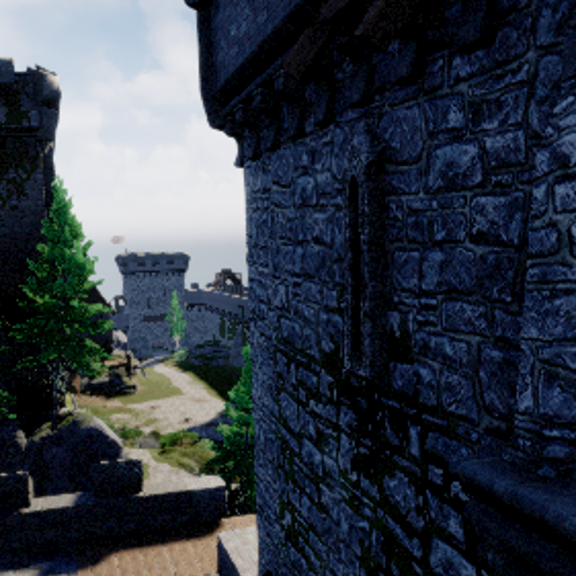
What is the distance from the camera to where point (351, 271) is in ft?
24.3

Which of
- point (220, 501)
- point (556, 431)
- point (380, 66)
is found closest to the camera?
point (556, 431)

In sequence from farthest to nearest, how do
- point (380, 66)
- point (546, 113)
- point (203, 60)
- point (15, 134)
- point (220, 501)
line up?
point (15, 134) > point (220, 501) > point (203, 60) > point (380, 66) > point (546, 113)

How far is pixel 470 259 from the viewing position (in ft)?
18.1

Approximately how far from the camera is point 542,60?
4.68 meters

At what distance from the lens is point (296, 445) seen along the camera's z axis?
32.2 feet

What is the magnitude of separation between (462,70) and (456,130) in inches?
18.3

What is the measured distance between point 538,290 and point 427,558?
3232mm

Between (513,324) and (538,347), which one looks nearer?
(538,347)

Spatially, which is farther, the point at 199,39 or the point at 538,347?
the point at 199,39

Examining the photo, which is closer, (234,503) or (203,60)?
(203,60)

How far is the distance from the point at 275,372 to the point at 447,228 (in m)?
5.39

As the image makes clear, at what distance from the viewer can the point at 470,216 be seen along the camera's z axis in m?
5.51

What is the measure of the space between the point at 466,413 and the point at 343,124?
3756 millimetres

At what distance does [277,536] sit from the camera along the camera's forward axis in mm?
10929

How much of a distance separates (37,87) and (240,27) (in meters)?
31.9

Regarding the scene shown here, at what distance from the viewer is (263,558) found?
11.8 m

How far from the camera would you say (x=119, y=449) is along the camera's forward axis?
37.4 metres

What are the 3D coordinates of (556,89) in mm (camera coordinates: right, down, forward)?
(1785, -1309, 4563)

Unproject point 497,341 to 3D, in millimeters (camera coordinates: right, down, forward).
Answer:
(1639, 438, 5222)

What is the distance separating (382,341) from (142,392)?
7349 centimetres

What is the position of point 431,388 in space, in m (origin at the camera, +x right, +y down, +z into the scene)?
(1.34, 0.96, 6.15)

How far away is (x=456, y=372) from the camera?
5.77m
